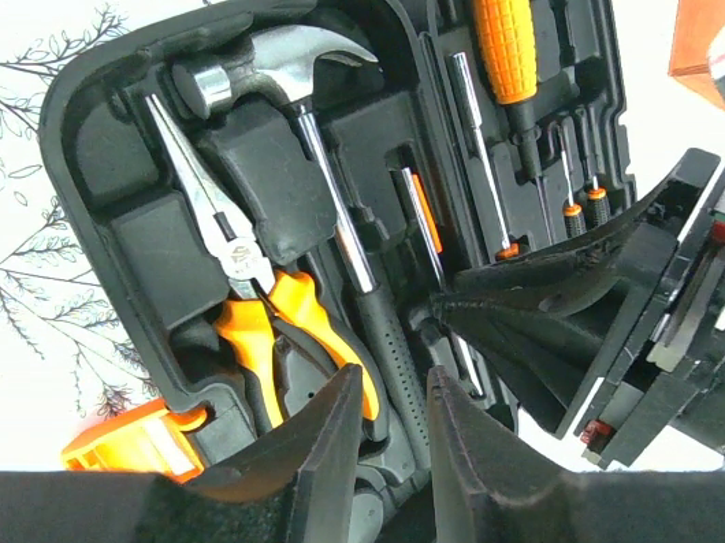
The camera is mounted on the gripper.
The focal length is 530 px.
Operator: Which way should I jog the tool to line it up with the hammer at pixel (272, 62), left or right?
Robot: Left, no doubt.
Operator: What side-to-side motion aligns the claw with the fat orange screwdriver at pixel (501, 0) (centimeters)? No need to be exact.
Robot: Best guess: 5 cm right.
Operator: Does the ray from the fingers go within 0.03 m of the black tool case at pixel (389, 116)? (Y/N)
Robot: Y
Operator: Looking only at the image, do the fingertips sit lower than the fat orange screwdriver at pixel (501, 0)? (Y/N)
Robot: Y.
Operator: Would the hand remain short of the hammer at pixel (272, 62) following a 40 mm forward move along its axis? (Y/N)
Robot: Y
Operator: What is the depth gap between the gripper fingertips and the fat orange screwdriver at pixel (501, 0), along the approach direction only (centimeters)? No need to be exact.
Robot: 17 cm more.
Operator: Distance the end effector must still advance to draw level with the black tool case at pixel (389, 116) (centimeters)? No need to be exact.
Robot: 11 cm in the pointing direction.
